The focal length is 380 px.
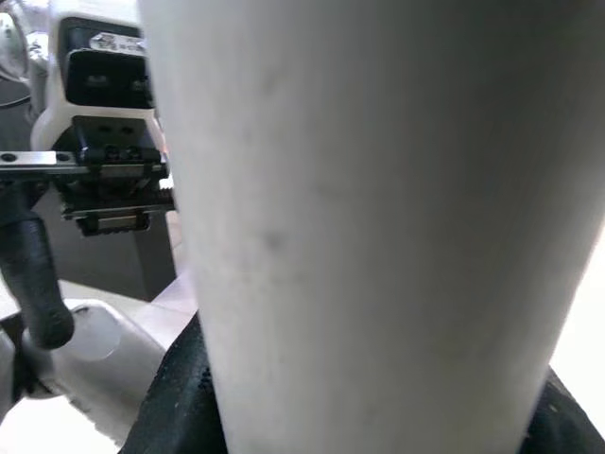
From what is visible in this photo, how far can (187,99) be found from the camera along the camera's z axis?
0.05 metres

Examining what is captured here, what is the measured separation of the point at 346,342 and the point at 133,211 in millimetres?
163

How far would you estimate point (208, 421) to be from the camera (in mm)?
62

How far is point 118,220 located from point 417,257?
173 mm

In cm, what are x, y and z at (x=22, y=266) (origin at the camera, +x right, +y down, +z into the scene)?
(-11.6, 1.8, 15.7)

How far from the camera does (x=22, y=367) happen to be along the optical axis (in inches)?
10.73

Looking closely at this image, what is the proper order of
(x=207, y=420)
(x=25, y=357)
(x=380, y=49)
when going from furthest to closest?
(x=25, y=357) → (x=207, y=420) → (x=380, y=49)

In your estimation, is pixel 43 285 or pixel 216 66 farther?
pixel 43 285

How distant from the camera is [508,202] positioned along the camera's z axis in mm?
47

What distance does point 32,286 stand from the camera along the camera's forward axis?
16.0 cm

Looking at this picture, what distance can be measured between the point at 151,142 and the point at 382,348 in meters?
0.16

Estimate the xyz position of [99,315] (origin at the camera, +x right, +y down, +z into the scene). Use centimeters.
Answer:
(-16.4, 7.5, 30.8)

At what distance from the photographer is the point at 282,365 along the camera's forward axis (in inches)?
2.28

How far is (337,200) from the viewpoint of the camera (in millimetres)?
48

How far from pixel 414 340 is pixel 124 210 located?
16.9 cm

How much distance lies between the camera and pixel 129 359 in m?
0.30

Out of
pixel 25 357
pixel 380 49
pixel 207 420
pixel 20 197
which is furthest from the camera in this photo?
pixel 25 357

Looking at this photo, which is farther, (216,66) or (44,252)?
(44,252)

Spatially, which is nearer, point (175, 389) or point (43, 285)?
point (175, 389)

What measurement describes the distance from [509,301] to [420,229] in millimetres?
18

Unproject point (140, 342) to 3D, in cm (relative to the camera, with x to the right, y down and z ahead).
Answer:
(-13.4, 9.9, 31.5)

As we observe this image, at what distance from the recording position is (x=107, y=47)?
141 millimetres
